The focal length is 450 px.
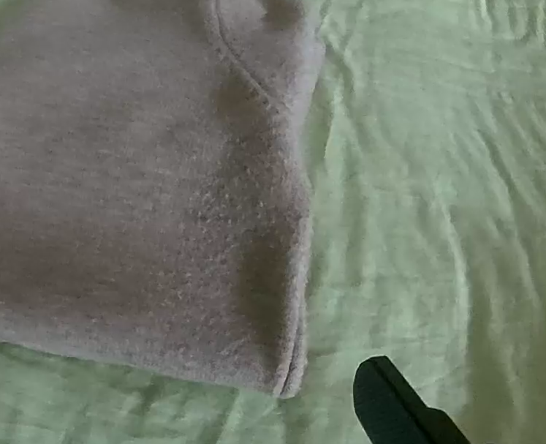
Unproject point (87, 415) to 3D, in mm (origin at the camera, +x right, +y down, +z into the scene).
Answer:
(-75, 83, 166)

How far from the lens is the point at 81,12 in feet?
0.907

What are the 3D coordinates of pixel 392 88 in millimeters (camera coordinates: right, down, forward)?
(89, -93, 307)

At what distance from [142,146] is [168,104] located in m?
0.028

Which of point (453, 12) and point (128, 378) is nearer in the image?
point (128, 378)

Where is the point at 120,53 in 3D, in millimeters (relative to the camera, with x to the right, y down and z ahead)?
(-82, -96, 231)

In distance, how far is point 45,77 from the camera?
0.212 meters

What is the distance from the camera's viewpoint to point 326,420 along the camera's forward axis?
0.174 meters

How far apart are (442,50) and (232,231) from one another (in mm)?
274

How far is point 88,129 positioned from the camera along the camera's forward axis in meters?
0.199

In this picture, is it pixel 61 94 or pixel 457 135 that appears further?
pixel 457 135

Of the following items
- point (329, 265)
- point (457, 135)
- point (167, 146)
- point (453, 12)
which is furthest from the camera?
point (453, 12)

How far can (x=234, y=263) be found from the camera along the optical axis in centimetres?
17.9

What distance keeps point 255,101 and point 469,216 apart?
0.139 meters

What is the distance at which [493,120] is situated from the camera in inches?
11.78

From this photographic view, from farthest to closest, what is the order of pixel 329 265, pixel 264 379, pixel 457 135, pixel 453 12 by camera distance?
pixel 453 12 > pixel 457 135 > pixel 329 265 > pixel 264 379

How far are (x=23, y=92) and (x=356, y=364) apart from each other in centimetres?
21.4

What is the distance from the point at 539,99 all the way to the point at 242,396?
1.063 feet

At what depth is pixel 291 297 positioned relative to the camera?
0.545ft

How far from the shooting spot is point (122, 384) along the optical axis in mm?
176

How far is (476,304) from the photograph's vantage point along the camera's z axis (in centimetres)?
21.3

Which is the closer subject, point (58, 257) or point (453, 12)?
point (58, 257)

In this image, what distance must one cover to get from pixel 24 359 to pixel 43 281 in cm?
4.5
